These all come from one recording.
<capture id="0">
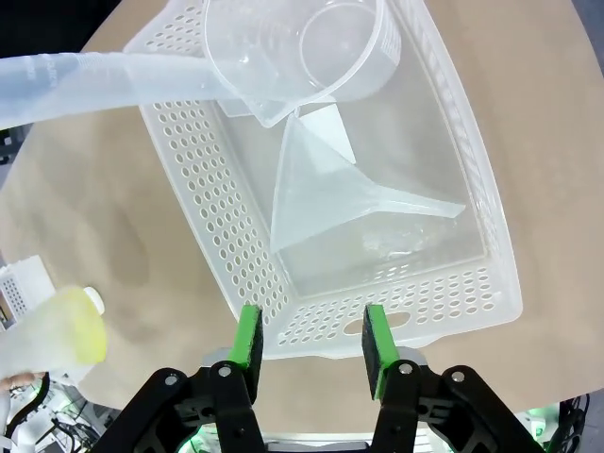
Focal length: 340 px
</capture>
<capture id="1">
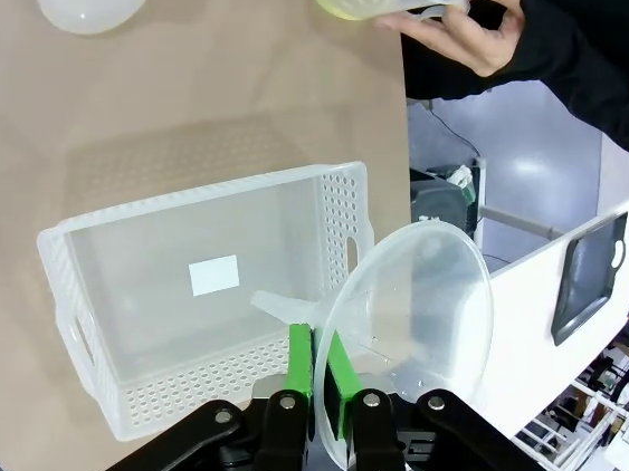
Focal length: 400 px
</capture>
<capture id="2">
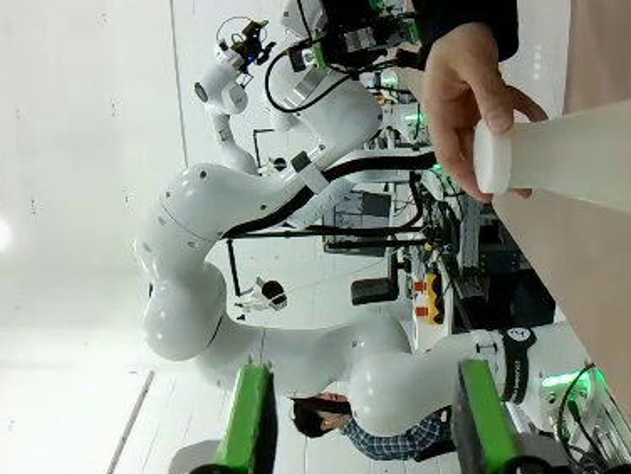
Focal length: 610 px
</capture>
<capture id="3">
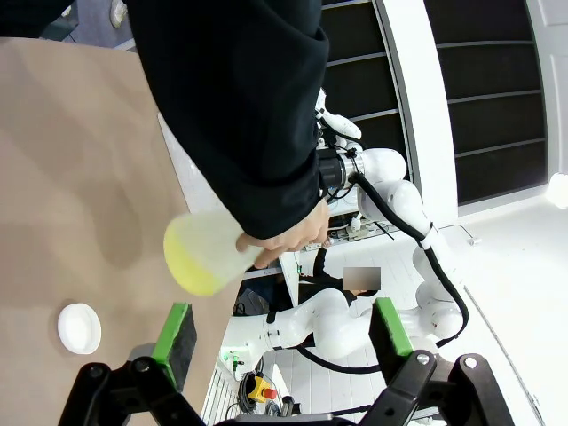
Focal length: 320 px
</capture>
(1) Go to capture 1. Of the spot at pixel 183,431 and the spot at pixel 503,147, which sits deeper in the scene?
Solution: The spot at pixel 503,147
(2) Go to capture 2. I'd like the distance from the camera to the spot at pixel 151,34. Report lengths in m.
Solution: 3.915 m
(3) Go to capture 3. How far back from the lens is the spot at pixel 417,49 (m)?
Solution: 3.530 m
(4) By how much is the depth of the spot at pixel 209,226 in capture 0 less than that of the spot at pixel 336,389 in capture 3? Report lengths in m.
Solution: 2.502 m
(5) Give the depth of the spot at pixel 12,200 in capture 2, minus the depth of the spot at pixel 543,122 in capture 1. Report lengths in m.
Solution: 2.406 m
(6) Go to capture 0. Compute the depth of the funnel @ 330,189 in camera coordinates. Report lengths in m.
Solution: 0.291 m
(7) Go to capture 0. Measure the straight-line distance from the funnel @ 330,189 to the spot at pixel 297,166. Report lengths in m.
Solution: 0.035 m
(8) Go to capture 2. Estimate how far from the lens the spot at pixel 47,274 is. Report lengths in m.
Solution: 4.581 m
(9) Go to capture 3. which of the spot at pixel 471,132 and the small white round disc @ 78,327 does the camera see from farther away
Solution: The spot at pixel 471,132
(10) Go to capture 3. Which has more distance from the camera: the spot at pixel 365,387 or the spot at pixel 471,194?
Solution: The spot at pixel 471,194
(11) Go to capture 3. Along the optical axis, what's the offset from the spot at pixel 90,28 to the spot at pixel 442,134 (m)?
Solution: 2.495 m
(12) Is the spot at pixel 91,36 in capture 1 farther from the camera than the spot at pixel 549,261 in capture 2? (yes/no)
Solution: No
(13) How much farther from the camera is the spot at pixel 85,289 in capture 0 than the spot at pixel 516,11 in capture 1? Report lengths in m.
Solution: 0.215 m
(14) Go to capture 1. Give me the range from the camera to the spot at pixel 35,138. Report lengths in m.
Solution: 0.290 m
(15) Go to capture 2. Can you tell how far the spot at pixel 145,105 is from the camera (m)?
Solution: 4.124 m
